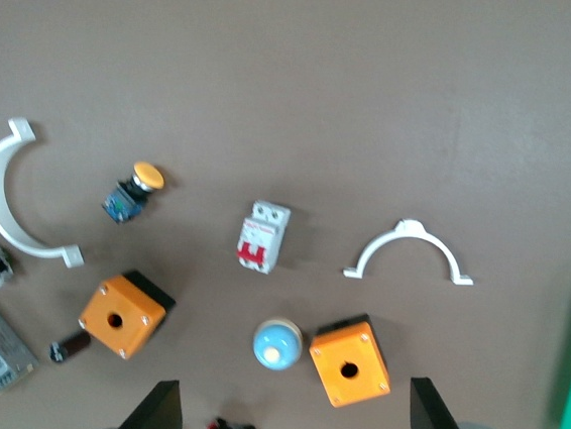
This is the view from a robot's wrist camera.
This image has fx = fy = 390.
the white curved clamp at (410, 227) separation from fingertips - 0.33 m
